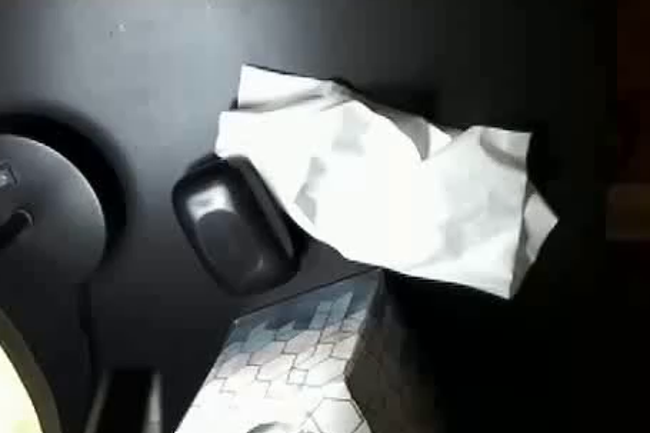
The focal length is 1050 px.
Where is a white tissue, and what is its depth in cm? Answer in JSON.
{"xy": [409, 192], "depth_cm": 62.1}
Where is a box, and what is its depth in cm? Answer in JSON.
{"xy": [315, 399], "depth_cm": 57.2}
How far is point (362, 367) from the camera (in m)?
0.589
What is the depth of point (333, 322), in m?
0.631
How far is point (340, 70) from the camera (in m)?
0.603
